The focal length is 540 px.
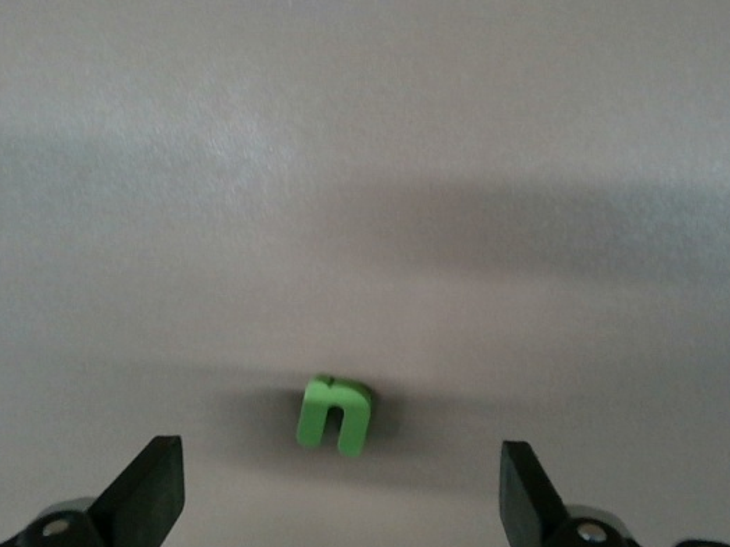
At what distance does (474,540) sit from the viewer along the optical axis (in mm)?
199

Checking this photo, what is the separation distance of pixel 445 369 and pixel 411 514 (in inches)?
2.24

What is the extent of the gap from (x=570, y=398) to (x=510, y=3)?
0.439ft

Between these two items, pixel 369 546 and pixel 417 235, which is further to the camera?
pixel 369 546

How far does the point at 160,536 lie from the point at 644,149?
0.597 ft

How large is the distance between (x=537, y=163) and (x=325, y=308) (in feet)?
0.283

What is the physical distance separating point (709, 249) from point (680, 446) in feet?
0.230

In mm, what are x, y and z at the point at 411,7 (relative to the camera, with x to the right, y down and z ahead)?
(15, -85, 170)

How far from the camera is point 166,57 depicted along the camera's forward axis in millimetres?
177

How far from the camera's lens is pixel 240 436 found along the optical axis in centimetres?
19.8

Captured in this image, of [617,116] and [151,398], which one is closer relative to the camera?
[617,116]

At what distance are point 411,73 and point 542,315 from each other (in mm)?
92

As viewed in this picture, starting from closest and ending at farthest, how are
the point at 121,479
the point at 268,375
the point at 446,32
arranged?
1. the point at 121,479
2. the point at 446,32
3. the point at 268,375

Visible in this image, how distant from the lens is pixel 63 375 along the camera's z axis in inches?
7.79

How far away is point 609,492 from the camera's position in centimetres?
19.3

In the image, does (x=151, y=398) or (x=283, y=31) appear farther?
(x=151, y=398)

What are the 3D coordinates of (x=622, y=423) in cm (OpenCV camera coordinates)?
(9.1, 5.3, 18.9)

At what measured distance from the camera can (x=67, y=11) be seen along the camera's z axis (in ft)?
0.578

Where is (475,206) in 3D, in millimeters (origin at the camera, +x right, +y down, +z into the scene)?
(37, -22, 179)

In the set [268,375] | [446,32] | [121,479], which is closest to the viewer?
[121,479]

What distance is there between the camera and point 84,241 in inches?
7.44

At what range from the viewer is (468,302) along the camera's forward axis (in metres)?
0.185

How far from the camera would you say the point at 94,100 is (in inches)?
7.11
